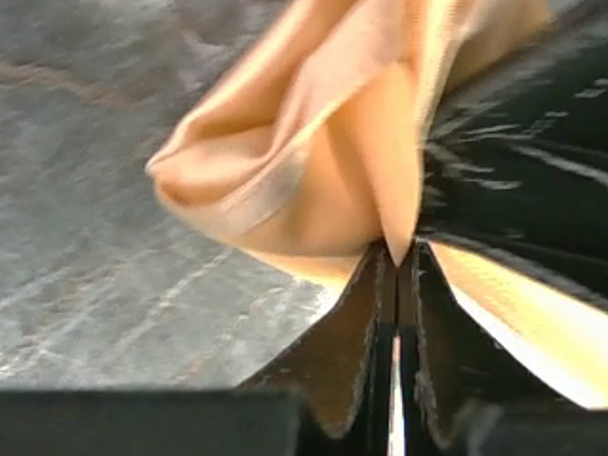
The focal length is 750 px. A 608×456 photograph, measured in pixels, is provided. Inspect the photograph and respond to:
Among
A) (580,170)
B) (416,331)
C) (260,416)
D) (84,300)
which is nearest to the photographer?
(260,416)

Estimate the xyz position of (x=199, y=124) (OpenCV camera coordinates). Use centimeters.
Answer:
(-1.9, -1.9, 13.9)

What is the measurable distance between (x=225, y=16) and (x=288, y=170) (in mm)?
33

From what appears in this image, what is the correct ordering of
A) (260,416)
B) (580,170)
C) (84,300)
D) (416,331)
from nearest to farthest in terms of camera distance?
(260,416) → (416,331) → (580,170) → (84,300)

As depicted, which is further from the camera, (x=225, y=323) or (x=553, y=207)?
(x=225, y=323)

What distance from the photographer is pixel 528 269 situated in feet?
0.439

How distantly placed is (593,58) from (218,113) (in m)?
0.066

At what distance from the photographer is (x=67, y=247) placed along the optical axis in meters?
0.148

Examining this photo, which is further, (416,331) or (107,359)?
(107,359)

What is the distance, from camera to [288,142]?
12.9cm

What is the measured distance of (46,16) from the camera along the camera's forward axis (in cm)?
12.7

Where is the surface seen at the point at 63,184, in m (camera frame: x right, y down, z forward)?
(-0.043, -0.008, 0.142)

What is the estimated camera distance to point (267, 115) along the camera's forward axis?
0.454 feet

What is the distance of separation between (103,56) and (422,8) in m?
0.056

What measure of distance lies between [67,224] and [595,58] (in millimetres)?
99

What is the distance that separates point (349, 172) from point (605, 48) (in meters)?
0.049

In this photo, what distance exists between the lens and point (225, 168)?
0.443 feet

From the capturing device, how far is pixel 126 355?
0.541ft

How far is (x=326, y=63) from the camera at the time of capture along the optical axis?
0.128 metres

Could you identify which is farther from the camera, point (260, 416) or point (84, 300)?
point (84, 300)

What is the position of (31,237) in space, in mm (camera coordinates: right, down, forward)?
(-49, 1, 144)

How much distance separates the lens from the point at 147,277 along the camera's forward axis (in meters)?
0.158

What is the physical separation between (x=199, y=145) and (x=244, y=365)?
6.2 cm
